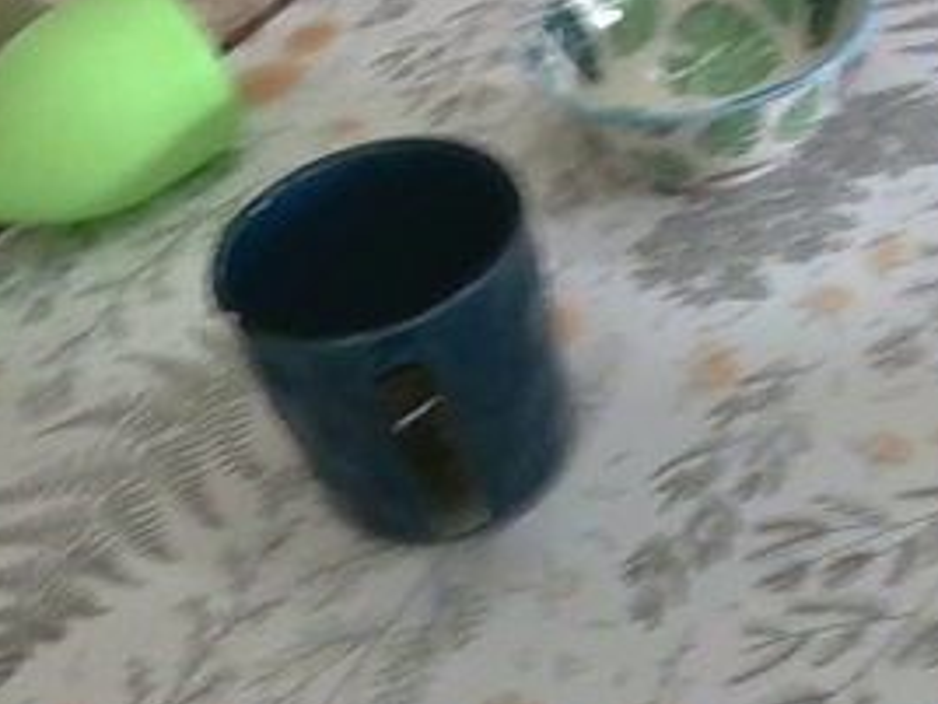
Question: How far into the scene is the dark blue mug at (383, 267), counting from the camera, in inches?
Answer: roughly 16.1 in

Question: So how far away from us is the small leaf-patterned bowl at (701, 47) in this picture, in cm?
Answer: roughly 52.0 cm

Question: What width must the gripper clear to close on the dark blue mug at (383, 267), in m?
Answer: roughly 0.077 m

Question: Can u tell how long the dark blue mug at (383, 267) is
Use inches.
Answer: roughly 4.6 in

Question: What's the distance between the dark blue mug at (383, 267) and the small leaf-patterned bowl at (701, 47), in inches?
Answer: roughly 7.3 in

